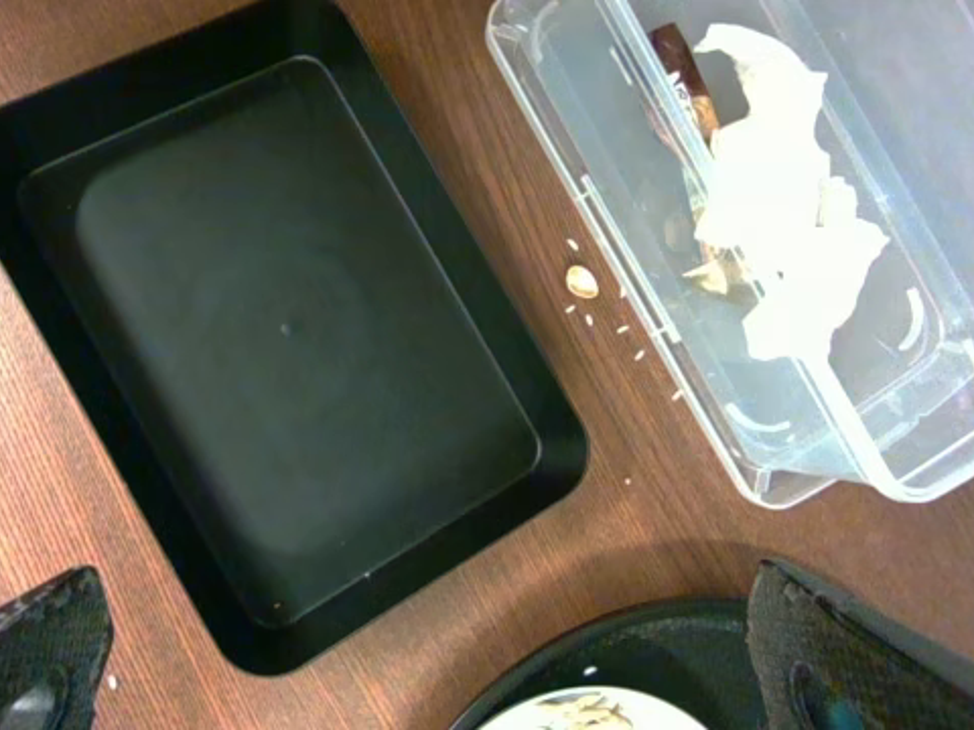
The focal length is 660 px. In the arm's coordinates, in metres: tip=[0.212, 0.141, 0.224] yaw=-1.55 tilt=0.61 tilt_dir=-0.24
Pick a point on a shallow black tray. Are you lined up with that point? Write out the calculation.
Shallow black tray: pixel (303, 363)
Going straight down, the gripper lands at: (344, 495)
Error right in the image ~ -0.022 m
Error up in the image ~ 0.065 m
Image right, in the arm's axes = (cos(yaw), sin(yaw)) = (cos(-1.55), sin(-1.55)) = (0.021, -1.000)
Image up, in the arm's axes = (-sin(yaw), cos(yaw)) = (1.000, 0.021)
Move = error right * image right + error up * image up = -0.022 * (0.021, -1.000) + 0.065 * (1.000, 0.021) = (0.065, 0.023) m
New position = tip + move = (0.212, 0.141) + (0.065, 0.023) = (0.277, 0.164) m
Length of the move = sqrt(0.065**2 + 0.023**2) = 0.069 m
Lined up (within 0.02 m)? 0.069 >= 0.02, so no
